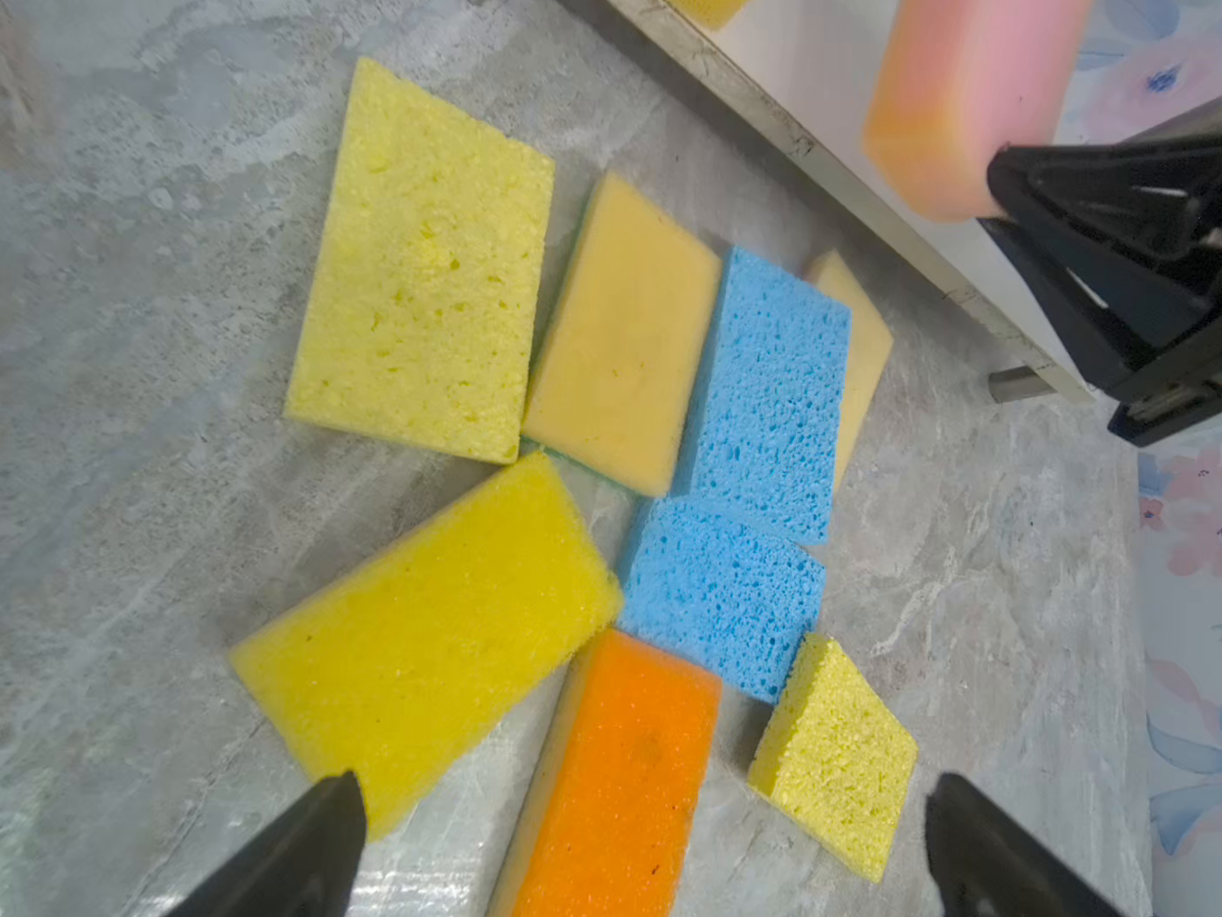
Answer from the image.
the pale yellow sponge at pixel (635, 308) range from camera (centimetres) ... 25
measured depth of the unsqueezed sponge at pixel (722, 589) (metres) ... 0.28
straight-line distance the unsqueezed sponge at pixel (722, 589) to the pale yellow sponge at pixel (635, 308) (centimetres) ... 13
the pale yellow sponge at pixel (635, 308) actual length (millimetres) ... 116
